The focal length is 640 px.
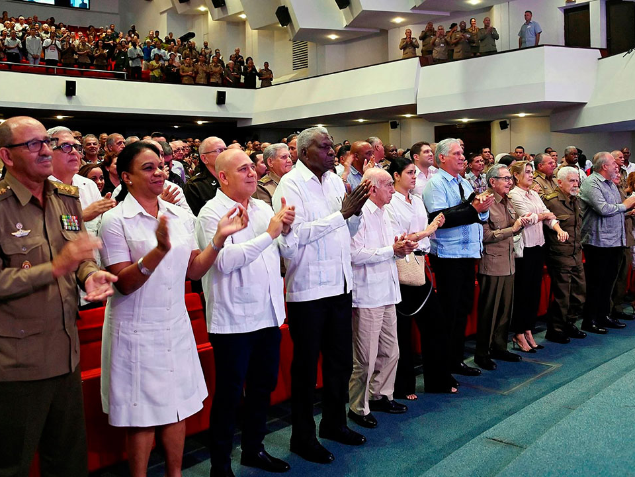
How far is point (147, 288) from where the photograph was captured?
2459 mm

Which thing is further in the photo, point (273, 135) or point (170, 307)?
point (273, 135)

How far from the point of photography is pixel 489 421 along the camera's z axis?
3662 millimetres

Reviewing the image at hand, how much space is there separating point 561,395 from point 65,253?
8.96 feet

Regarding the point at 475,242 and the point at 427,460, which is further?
the point at 475,242

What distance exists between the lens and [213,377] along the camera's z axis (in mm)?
3410

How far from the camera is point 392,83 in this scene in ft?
46.6

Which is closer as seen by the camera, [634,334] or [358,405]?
[358,405]

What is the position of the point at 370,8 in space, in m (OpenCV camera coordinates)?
(1.25, -5.37, 14.94)

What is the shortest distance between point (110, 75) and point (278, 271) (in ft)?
44.6

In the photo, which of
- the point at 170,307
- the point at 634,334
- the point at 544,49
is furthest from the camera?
the point at 544,49

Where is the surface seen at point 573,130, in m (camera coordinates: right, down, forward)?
(5.35, -2.26, 13.21)

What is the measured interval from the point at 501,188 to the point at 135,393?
3.10 metres

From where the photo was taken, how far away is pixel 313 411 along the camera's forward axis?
12.5 feet

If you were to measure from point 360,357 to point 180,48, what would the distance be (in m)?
15.1

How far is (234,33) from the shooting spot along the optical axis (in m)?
19.8

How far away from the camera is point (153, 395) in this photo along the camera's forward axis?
98.0 inches

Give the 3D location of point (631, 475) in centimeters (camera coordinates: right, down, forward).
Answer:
(112, 84, 224)

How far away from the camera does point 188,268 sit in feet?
8.91

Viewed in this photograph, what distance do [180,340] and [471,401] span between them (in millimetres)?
2196

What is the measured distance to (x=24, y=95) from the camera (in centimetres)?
1375

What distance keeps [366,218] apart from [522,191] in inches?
74.7

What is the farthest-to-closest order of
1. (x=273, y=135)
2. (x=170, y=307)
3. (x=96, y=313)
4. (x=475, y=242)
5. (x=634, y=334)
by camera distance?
(x=273, y=135), (x=634, y=334), (x=475, y=242), (x=96, y=313), (x=170, y=307)
